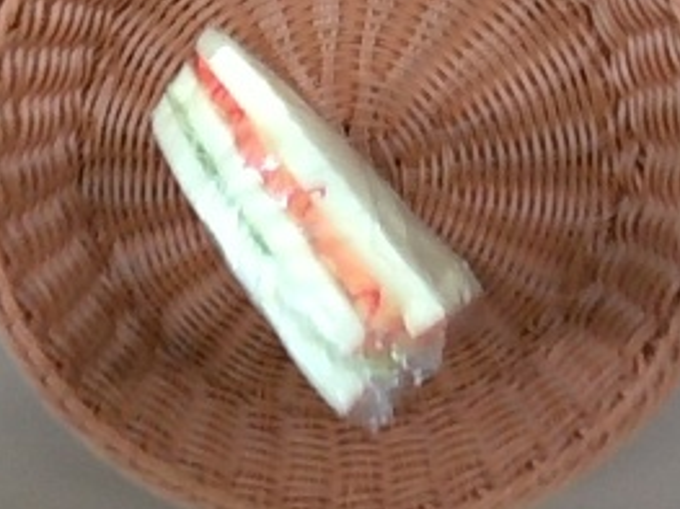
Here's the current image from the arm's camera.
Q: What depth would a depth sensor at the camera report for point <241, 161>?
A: around 0.342m
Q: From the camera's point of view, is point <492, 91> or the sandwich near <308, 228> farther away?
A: point <492, 91>
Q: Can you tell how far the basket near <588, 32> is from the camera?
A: around 0.389m
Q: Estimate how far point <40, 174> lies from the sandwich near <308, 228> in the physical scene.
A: around 0.133m
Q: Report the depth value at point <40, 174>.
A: around 0.395m
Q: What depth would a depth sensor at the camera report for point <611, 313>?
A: around 0.403m
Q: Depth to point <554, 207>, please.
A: around 0.408m
